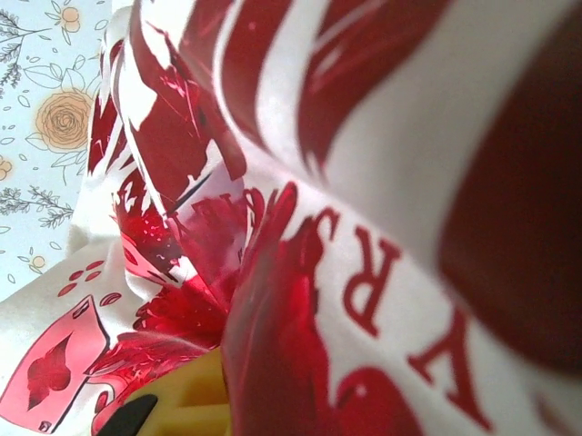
Input: Point (21, 208) or point (115, 121): which one is nearer the camera? Format: JSON
Output: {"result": "point (115, 121)"}
Input: When you look at this picture and think about how far things are from the camera, which would you say is nearer, point (109, 153) or point (2, 241)? Format: JSON
Output: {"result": "point (109, 153)"}
Input: Figure out the depth difference between point (99, 44) and the closer point (24, 355)
I need it in centimetres. Format: JSON
Output: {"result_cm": 12.0}
Input: Depth reading at point (60, 222)? I need it in centimetres. Format: JSON
Output: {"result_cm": 22.5}
